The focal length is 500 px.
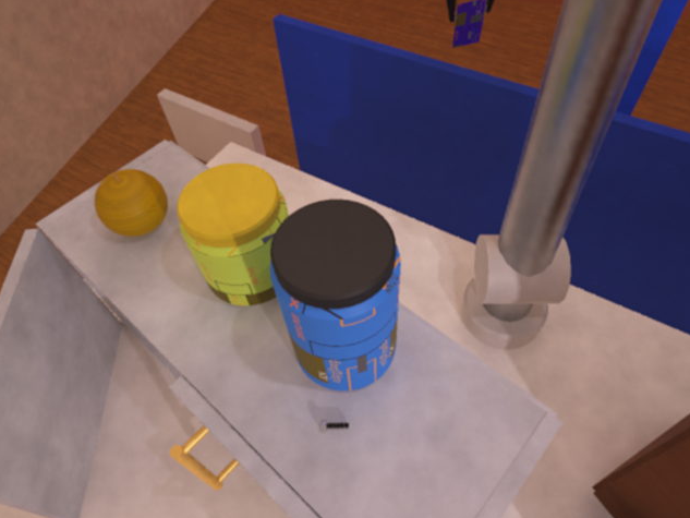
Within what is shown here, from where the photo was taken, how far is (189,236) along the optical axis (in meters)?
0.399

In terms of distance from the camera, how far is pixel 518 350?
65.1 cm

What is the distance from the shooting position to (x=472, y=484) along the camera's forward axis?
1.179 ft

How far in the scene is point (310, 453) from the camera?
37.9 cm

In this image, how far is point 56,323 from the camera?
54.8 centimetres

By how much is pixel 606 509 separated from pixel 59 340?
2.060ft

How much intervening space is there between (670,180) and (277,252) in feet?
2.156

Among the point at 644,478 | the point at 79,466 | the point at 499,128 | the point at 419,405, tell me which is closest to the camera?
the point at 419,405

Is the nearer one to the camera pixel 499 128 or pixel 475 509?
pixel 475 509

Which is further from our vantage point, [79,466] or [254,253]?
[79,466]

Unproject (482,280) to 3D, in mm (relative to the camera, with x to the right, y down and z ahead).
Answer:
(164, 26, 591)

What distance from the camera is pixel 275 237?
1.044ft

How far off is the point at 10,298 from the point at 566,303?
2.177 feet

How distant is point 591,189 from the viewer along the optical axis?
0.795 m

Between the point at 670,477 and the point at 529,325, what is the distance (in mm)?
240

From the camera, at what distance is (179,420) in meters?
0.623

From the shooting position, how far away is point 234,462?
0.535 metres

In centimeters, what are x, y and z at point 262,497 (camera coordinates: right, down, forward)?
(-9.4, 27.2, 56.5)

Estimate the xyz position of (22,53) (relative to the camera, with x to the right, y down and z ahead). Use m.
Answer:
(-1.305, -0.829, 2.007)

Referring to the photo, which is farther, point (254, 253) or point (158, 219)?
point (158, 219)

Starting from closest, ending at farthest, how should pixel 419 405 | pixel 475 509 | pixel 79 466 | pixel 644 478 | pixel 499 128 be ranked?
pixel 475 509
pixel 419 405
pixel 644 478
pixel 79 466
pixel 499 128

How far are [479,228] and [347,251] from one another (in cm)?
75.3

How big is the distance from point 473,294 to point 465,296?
0.010 meters
